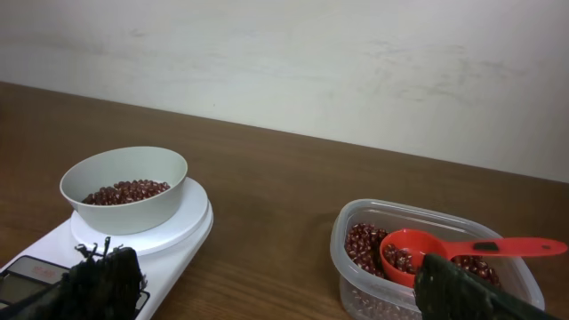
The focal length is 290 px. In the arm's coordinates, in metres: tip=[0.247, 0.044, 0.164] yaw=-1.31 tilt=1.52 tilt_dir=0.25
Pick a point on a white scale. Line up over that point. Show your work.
White scale: pixel (166, 245)
Where the gripper would land: below the picture
Error right in the picture ~ -0.107 m
Error up in the picture ~ 0.146 m
Picture right, in the arm's axes = (cos(yaw), sin(yaw)) = (cos(-1.31), sin(-1.31)) = (0.258, -0.966)
Picture up, in the arm's axes = (-sin(yaw), cos(yaw)) = (0.966, 0.258)
Move = error right * picture right + error up * picture up = -0.107 * (0.258, -0.966) + 0.146 * (0.966, 0.258) = (0.113, 0.141) m
Goal = tip + move = (0.247, 0.044) + (0.113, 0.141) = (0.360, 0.185) m
Length of the move = sqrt(0.113**2 + 0.141**2) = 0.181 m
Lined up already (within 0.02 m)? 0.181 >= 0.02, so no
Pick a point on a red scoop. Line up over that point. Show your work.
Red scoop: pixel (418, 241)
Where the gripper would land: below the picture
Error right in the picture ~ 0.142 m
Error up in the picture ~ 0.147 m
Picture right, in the arm's axes = (cos(yaw), sin(yaw)) = (cos(-1.31), sin(-1.31)) = (0.258, -0.966)
Picture up, in the arm's axes = (-sin(yaw), cos(yaw)) = (0.966, 0.258)
Move = error right * picture right + error up * picture up = 0.142 * (0.258, -0.966) + 0.147 * (0.966, 0.258) = (0.179, -0.099) m
Goal = tip + move = (0.247, 0.044) + (0.179, -0.099) = (0.426, -0.055) m
Length of the move = sqrt(0.179**2 + (-0.099)**2) = 0.205 m
Lined up already (within 0.02 m)? 0.205 >= 0.02, so no
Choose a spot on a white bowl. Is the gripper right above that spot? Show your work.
White bowl: pixel (137, 163)
Where the gripper would land: below the picture
Error right in the picture ~ -0.175 m
Error up in the picture ~ 0.245 m
Picture right, in the arm's axes = (cos(yaw), sin(yaw)) = (cos(-1.31), sin(-1.31)) = (0.258, -0.966)
Picture up, in the arm's axes = (-sin(yaw), cos(yaw)) = (0.966, 0.258)
Move = error right * picture right + error up * picture up = -0.175 * (0.258, -0.966) + 0.245 * (0.966, 0.258) = (0.192, 0.232) m
Goal = tip + move = (0.247, 0.044) + (0.192, 0.232) = (0.439, 0.276) m
Length of the move = sqrt(0.192**2 + 0.232**2) = 0.301 m
Lined up (within 0.02 m)? 0.301 >= 0.02, so no
